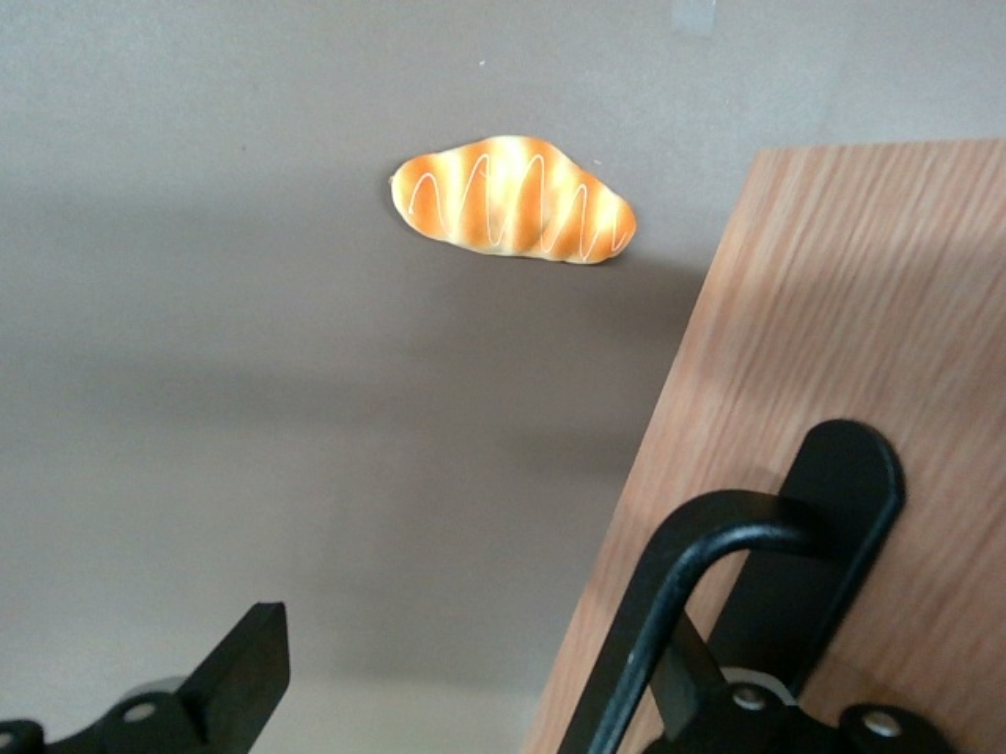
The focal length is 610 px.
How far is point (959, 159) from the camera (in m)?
0.120
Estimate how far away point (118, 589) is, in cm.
40.4
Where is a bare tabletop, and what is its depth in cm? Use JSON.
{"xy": [236, 346], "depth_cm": 35.9}
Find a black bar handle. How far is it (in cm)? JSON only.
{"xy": [654, 588], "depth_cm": 12.7}
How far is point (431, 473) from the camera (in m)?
0.401
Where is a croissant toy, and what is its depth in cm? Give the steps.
Location: (514, 200)
Endpoints: (390, 183), (632, 209)
Size in the image = sqrt((632 - 390)^2 + (209 - 183)^2) = 243 px
Physical size: about 13.2 cm
Distance = focal length * physical size / size in the image = 610 * 13.2 / 243 = 33.1 cm
